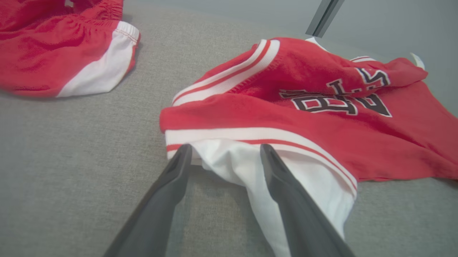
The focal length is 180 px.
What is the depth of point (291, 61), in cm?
14.8
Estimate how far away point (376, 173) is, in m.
0.16
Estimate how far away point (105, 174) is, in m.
0.12
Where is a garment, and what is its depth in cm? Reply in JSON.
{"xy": [355, 124], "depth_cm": 18.4}
